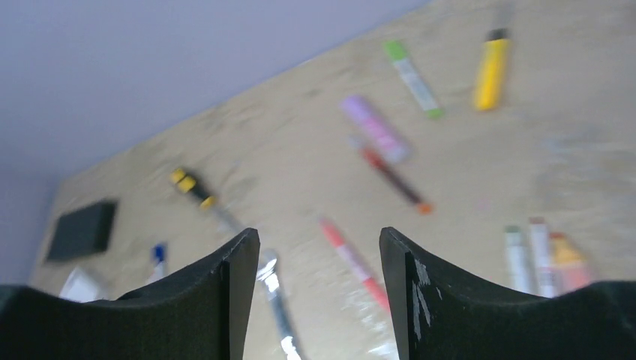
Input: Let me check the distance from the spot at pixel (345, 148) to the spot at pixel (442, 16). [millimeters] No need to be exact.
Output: 219
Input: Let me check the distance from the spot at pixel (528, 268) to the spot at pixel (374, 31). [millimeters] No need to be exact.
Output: 370
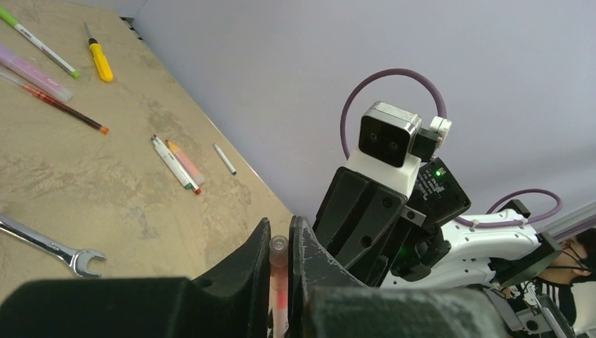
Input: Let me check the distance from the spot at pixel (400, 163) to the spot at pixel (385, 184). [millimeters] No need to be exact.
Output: 20
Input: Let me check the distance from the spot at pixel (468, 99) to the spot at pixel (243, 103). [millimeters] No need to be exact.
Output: 520
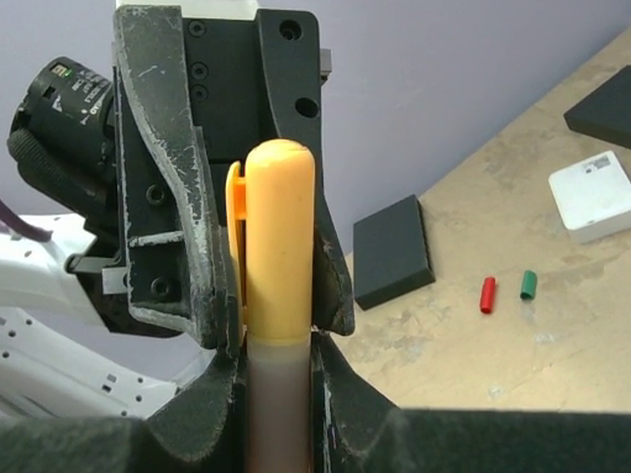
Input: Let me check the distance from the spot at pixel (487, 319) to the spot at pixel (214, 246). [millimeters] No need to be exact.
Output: 492
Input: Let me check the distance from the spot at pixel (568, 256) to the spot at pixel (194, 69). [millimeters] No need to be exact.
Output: 483
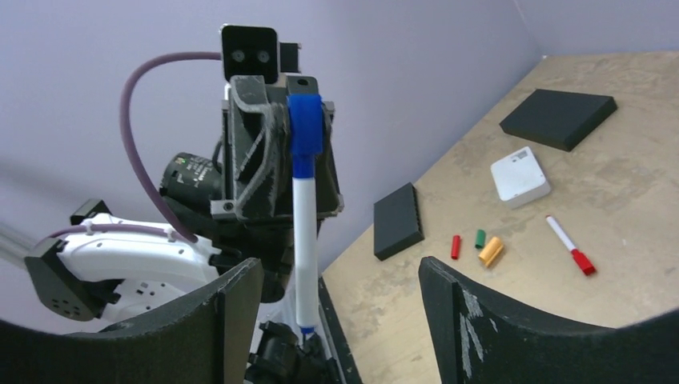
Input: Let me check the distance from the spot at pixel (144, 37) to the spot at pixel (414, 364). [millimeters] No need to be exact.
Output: 676
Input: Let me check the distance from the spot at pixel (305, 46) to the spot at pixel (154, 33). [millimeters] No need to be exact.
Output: 260
